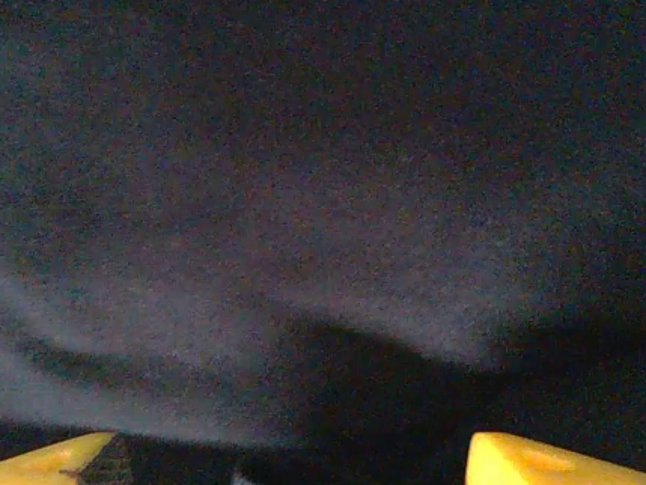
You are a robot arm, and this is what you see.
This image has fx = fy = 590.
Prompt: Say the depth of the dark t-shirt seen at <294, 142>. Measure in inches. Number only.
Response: 3.4

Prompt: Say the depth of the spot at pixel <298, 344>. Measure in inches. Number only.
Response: 4.2

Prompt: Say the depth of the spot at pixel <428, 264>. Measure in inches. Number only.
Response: 3.7

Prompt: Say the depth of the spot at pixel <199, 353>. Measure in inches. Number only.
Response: 4.5

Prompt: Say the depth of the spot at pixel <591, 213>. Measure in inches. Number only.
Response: 3.3

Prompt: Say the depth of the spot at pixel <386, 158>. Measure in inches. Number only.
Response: 3.3

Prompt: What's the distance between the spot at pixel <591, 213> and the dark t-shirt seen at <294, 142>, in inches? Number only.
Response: 1.7

